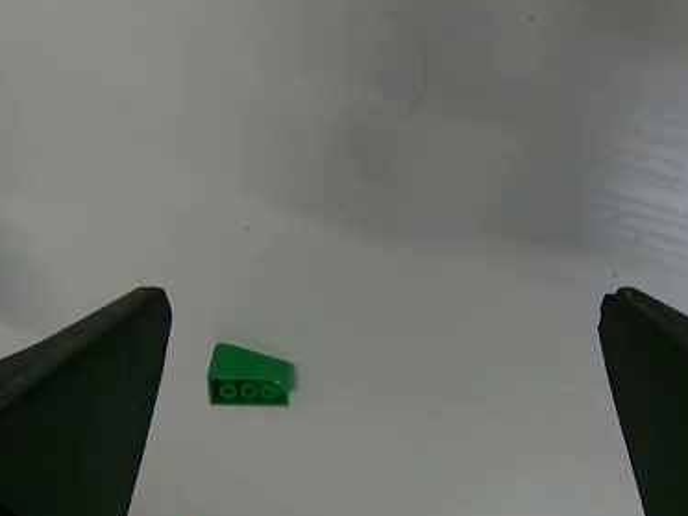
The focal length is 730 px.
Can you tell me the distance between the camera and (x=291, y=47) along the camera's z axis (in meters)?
0.224

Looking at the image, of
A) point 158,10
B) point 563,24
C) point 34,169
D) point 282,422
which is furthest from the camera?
point 282,422

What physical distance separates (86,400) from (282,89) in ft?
0.466

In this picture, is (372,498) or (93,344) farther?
(372,498)

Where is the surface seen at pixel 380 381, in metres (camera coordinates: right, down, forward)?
(0.014, 0.047, 0.285)

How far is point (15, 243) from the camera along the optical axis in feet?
1.073

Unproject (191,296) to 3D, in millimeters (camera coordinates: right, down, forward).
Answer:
(-61, 15, 301)

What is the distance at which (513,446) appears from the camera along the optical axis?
0.276m

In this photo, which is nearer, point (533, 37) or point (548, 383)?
point (533, 37)

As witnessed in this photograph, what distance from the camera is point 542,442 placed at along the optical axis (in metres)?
0.269

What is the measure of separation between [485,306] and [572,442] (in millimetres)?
64

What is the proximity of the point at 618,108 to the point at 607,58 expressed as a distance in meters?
0.015

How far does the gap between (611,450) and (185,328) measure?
174mm

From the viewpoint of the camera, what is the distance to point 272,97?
23.6cm

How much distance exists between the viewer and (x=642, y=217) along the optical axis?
0.208 metres

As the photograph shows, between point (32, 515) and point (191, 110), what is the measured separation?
17.5cm

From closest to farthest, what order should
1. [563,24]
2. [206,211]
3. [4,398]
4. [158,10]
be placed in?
[4,398] → [563,24] → [158,10] → [206,211]

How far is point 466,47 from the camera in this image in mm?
202

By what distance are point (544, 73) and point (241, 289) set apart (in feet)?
0.479

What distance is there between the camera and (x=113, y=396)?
12.4cm

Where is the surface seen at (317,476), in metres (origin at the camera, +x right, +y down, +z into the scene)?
(-0.011, 0.096, 0.330)

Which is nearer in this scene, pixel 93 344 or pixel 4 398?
pixel 4 398

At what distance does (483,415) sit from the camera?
0.273m
